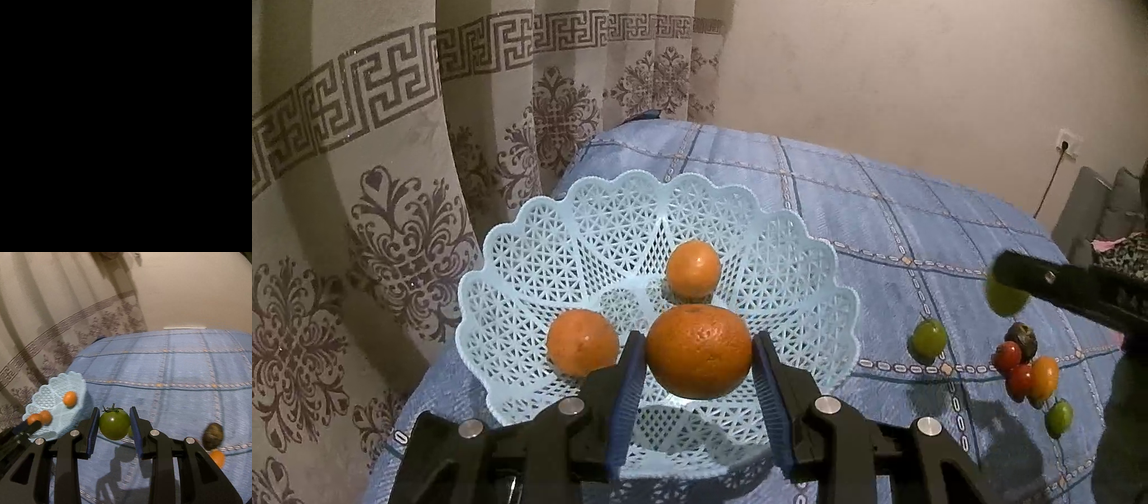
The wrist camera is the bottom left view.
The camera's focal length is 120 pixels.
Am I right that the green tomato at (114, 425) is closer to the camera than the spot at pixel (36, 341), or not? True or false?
true
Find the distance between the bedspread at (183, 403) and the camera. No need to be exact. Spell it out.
two hundred six millimetres
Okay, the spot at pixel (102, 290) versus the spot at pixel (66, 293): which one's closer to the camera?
the spot at pixel (66, 293)
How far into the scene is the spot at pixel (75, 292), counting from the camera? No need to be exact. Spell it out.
four hundred sixty-two millimetres
